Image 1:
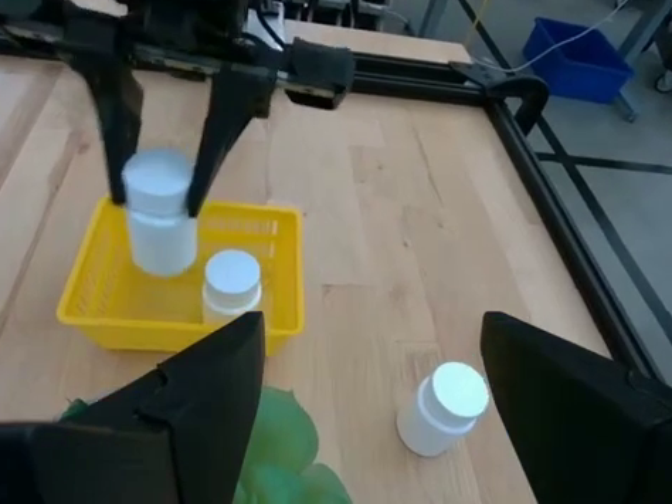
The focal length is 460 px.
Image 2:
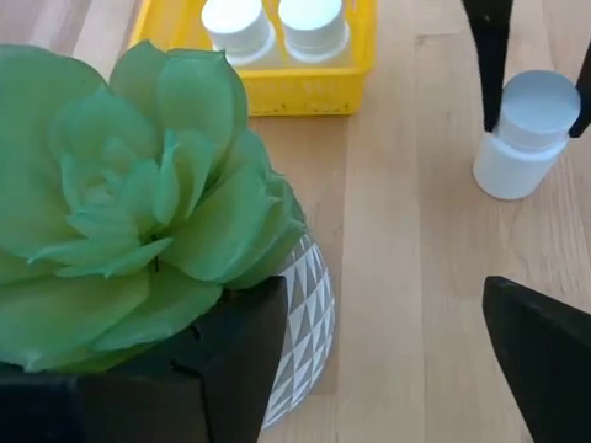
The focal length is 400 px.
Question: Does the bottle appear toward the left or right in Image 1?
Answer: right

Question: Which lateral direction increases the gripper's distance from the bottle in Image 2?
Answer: left

